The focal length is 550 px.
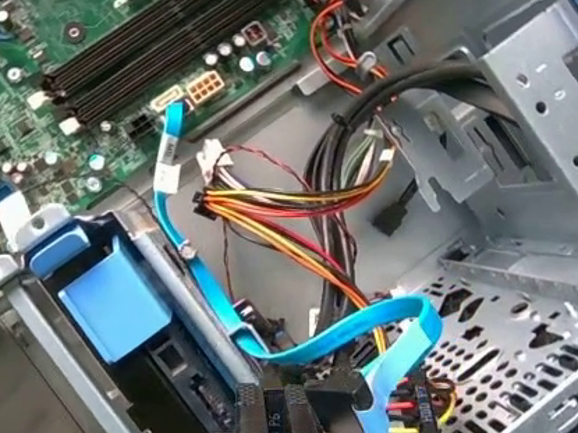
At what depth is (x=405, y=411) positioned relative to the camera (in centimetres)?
17.3

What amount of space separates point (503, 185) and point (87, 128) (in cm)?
21.4

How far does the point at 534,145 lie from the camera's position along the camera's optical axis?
177mm

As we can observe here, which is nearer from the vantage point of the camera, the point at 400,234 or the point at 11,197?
the point at 11,197

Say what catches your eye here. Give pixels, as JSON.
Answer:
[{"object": "light blue data cable", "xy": [353, 334]}]

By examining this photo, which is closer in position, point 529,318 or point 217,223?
point 529,318

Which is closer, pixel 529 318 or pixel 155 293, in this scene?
pixel 155 293

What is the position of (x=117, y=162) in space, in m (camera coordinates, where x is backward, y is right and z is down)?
(-0.290, -0.093, -0.029)

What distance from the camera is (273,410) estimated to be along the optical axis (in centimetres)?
14.8

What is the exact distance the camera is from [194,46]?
0.954 ft

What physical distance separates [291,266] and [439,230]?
92mm

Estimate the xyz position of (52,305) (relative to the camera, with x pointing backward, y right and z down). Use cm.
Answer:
(-15.8, -7.0, 2.6)

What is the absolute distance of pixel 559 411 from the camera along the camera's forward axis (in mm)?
167

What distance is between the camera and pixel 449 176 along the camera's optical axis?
10.93 inches

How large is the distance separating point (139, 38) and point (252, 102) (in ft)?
0.235

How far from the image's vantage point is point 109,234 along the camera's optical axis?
0.165 m

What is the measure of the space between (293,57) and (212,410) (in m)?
0.205

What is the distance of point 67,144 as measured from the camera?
284 millimetres
